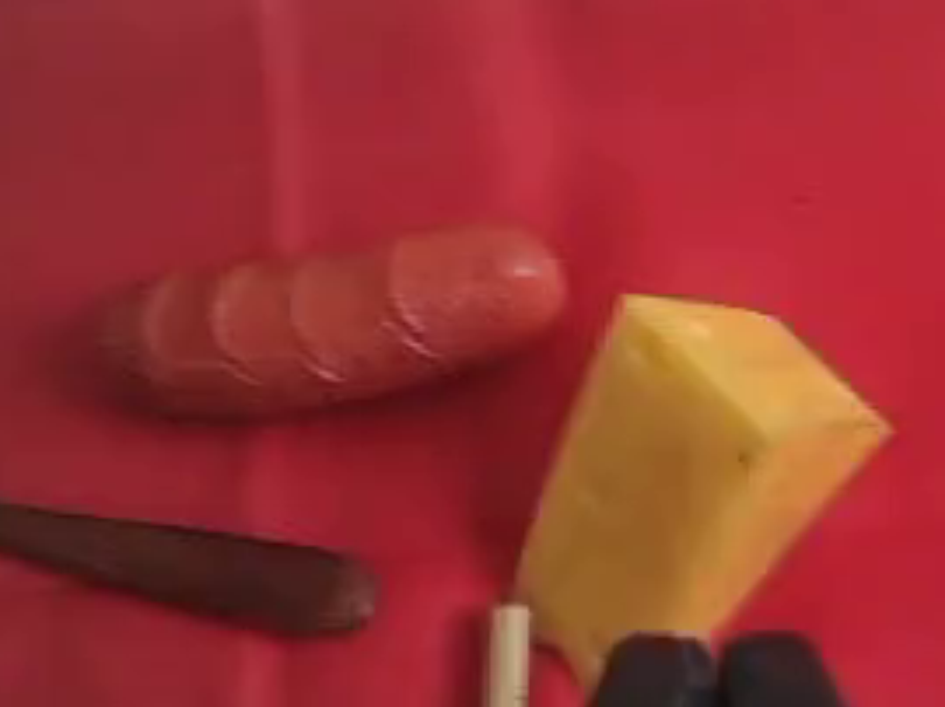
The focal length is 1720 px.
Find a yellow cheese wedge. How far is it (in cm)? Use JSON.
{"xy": [715, 435], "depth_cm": 26.7}
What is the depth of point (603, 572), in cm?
28.9
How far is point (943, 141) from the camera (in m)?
0.317
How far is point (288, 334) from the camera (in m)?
0.312
